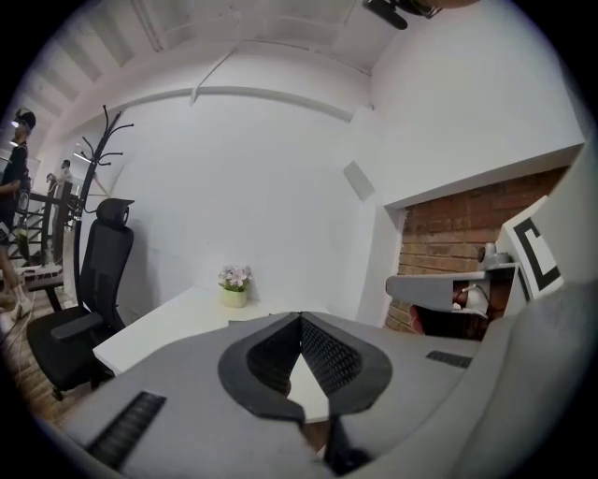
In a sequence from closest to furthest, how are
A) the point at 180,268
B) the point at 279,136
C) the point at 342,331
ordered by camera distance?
1. the point at 342,331
2. the point at 180,268
3. the point at 279,136

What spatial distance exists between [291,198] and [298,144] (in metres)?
0.41

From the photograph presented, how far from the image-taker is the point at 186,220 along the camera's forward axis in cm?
71.1

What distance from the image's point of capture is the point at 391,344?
5.3 cm

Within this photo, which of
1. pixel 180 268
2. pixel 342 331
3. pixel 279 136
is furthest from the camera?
pixel 279 136

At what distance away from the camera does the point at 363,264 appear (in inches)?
30.57

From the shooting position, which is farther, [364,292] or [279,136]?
[279,136]

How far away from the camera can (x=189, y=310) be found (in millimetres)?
464

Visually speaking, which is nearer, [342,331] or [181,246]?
[342,331]

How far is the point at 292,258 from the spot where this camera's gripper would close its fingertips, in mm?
707

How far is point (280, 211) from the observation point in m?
0.82

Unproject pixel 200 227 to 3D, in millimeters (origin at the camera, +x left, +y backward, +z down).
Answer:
(590, -726, -71)

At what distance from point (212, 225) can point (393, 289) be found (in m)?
0.87

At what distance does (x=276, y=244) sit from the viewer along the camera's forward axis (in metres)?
0.80

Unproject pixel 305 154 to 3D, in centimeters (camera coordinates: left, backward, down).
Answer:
(-2.5, -86.7, -57.2)

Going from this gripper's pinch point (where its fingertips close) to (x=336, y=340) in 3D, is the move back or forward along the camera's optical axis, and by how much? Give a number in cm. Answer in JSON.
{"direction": "back", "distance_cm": 4.4}

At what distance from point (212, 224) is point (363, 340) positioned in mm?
882

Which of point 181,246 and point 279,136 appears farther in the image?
point 279,136

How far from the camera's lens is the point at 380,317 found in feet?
2.44

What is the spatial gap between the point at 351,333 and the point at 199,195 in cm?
97.8

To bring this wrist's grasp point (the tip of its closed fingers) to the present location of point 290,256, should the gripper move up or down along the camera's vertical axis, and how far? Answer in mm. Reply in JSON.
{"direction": "down", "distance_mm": 44}

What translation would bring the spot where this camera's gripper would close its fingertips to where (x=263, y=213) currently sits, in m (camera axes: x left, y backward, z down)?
(0.224, -0.687, -0.205)

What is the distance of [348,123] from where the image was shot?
0.95 m

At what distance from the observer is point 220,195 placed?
2.481ft

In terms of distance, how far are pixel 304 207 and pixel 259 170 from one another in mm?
362

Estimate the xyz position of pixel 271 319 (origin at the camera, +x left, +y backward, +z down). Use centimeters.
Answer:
(2.2, -9.3, 5.7)

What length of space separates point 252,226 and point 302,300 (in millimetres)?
522
